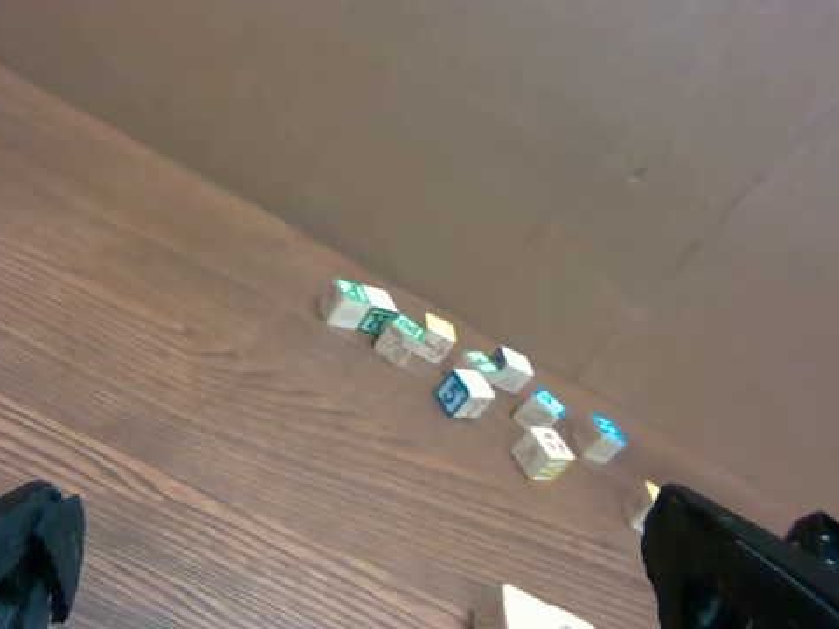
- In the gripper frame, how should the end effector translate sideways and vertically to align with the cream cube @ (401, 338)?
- Right: 48 mm and down: 154 mm
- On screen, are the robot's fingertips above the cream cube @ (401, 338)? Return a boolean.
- False
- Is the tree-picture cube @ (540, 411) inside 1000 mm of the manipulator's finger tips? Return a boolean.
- True
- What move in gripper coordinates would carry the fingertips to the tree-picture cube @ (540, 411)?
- Right: 174 mm, down: 225 mm and forward: 343 mm
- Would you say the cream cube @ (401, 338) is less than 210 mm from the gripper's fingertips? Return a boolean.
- False
